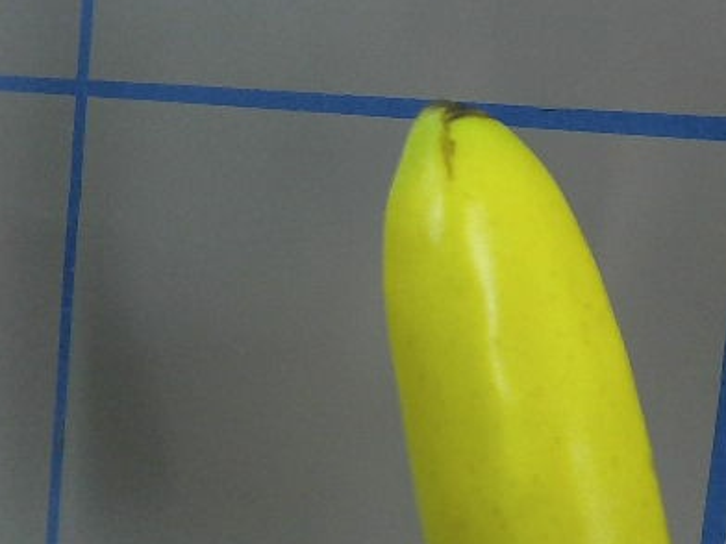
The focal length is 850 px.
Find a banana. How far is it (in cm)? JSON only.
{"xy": [528, 443], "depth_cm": 13.6}
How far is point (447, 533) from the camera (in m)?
0.138
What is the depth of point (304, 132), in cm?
44.9
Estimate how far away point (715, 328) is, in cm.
35.8
